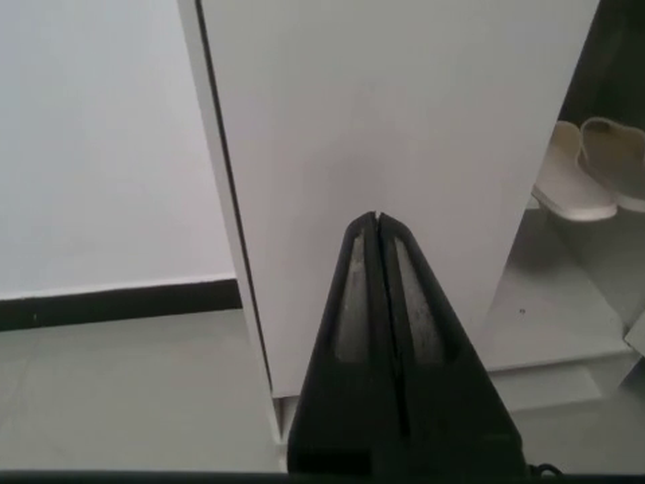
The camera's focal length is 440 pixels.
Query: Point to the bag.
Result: This photo doesn't show any bag.
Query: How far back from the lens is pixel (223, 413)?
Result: 670 mm
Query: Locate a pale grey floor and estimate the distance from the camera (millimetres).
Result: (75, 390), 705 mm
